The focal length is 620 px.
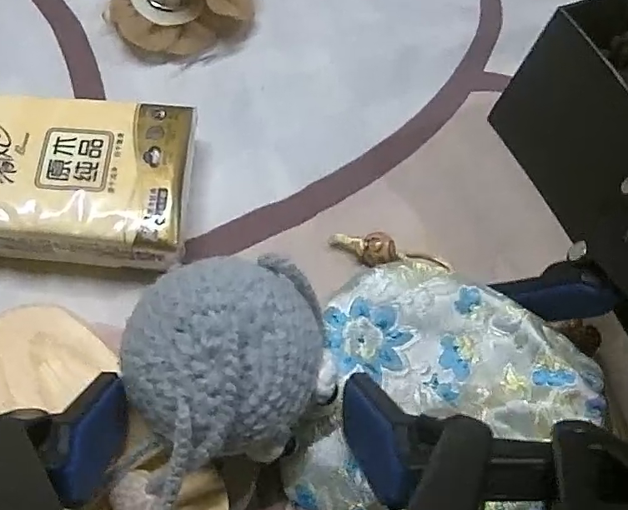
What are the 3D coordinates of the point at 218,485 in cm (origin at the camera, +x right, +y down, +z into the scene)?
(-2.4, 6.2, 15.8)

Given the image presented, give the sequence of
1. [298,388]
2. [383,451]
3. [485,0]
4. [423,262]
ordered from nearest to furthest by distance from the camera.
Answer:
[383,451] → [298,388] → [423,262] → [485,0]

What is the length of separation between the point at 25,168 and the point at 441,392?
0.147m

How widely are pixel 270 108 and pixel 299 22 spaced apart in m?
0.050

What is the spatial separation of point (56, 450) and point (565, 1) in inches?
13.06

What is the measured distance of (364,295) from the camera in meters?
0.201

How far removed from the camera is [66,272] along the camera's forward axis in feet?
0.639

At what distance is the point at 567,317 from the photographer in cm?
18.7

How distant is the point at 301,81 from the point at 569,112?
0.107 meters

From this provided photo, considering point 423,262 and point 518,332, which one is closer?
point 518,332

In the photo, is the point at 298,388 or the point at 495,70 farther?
the point at 495,70

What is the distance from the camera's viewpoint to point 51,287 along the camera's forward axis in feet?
0.629

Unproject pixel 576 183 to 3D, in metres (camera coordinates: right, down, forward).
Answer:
(0.104, -0.027, 0.229)

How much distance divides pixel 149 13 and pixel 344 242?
0.117 meters

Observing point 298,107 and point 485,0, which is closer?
point 298,107

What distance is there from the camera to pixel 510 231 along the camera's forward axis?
23.8cm

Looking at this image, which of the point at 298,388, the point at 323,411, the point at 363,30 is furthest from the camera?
the point at 363,30

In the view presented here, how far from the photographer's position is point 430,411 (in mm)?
181

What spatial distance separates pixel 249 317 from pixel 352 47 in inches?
6.26

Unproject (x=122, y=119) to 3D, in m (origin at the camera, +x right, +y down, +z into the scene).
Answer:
(-0.062, -0.044, 0.193)

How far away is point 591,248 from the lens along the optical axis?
6.96 inches

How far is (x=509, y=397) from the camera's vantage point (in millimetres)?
181

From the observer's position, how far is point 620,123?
0.646 feet
